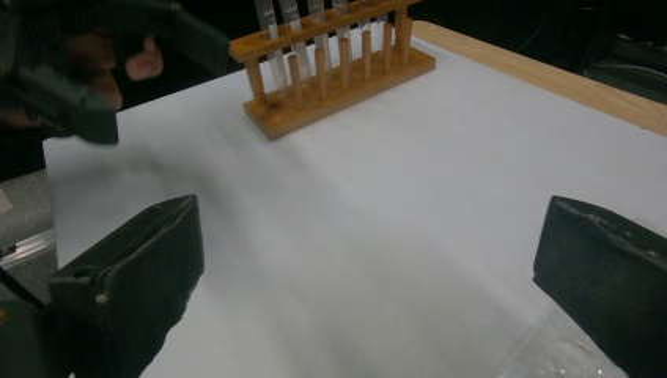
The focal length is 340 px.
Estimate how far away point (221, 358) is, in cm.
20.9
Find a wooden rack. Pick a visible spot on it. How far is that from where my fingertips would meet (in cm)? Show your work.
Where the fingertips would meet: pixel (360, 208), depth ≈ 11.2 cm
Wooden rack: pixel (280, 111), depth ≈ 37.3 cm
Ahead = object depth − fingertip depth = 37.3 − 11.2 = 26.1 cm
Right of the fingertips ≈ -6.6 cm
Down from the fingertips ≈ -9.1 cm
Distance = √(ahead² + right² + down²) = √(26.1² + (-6.6)² + (-9.1)²) = 28.4 cm
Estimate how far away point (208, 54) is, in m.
0.227
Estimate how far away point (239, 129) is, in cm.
37.9
